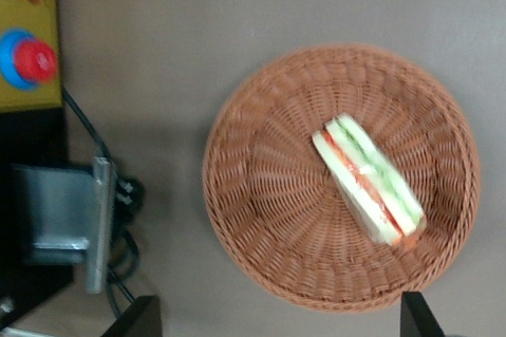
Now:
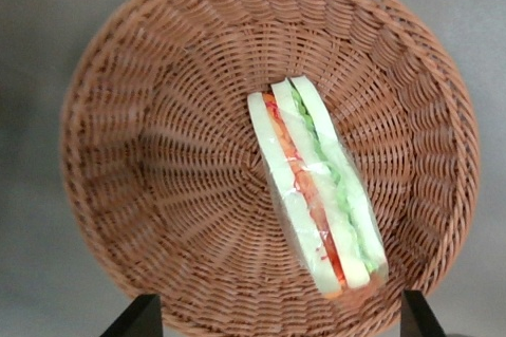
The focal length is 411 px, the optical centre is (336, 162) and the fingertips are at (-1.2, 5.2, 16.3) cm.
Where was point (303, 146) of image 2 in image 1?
[356, 159]
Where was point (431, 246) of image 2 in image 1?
[458, 206]
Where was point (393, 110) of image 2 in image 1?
[408, 122]
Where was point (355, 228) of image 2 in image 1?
[400, 199]
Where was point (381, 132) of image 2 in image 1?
[404, 138]
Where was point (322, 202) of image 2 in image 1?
[376, 189]
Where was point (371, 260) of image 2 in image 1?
[414, 215]
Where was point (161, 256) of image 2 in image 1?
[278, 258]
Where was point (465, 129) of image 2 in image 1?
[456, 123]
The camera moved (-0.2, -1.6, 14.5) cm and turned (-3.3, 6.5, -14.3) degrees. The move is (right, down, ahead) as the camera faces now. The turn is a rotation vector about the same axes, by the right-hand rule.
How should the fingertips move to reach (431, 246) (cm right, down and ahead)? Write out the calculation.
In image 1: (458, 206)
Lens distortion: small
With the camera's turn undone = (458, 206) rotated by (3.3, -6.5, 14.3) degrees = (397, 204)
Shift in y = 204 - 246 = -42 px
Pixels from centre = 204 - 162 = 42 px
Depth = (focal length * move down - pixels from centre * move ahead) / shift = (411 * (-1.6) - 42 * 14.5) / (-42) = (-657.6 - 609) / (-42) = -1266.6 / (-42) = 30.2 cm
Right of the camera = (x - centre x) * depth / focal length = (431 - 336) * 30.2 / 411 = 7.0 cm
Down from the camera = (y - centre y) * depth / focal length = (246 - 162) * 30.2 / 411 = 6.2 cm
Offset = (right, down, depth) - fingertips = (7.0, 6.2, 30.2) - (-1.2, 5.2, 16.3) = (8.2, 1.0, 13.9) cm
If I closed now, would that point be between the fingertips? no
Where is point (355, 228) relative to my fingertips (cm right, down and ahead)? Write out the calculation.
In image 1: (400, 199)
Lens distortion: small
With the camera's turn undone = (400, 199) rotated by (3.3, -6.5, 14.3) degrees = (345, 184)
Shift in y = 184 - 228 = -44 px
Pixels from centre = 184 - 162 = 22 px
Depth = (focal length * move down - pixels from centre * move ahead) / shift = (411 * (-1.6) - 22 * 14.5) / (-44) = (-657.6 - 319) / (-44) = -976.6 / (-44) = 22.2 cm
Right of the camera = (x - centre x) * depth / focal length = (355 - 336) * 22.2 / 411 = 1.0 cm
Down from the camera = (y - centre y) * depth / focal length = (228 - 162) * 22.2 / 411 = 3.6 cm
Offset = (right, down, depth) - fingertips = (1.0, 3.6, 22.2) - (-1.2, 5.2, 16.3) = (2.2, -1.6, 5.9) cm
If I closed now, would that point be between the fingertips? no
